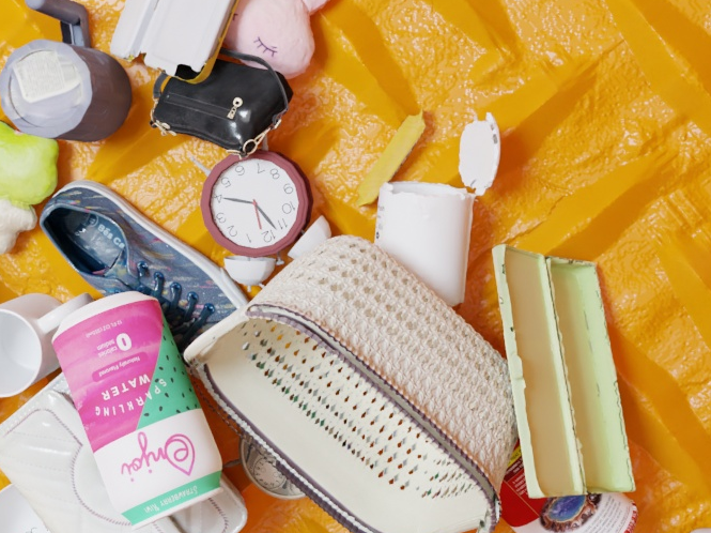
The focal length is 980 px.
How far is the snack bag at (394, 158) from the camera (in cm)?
83.0
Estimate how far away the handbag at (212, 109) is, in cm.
81.2
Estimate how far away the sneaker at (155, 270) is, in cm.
83.6
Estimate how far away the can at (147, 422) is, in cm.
75.3
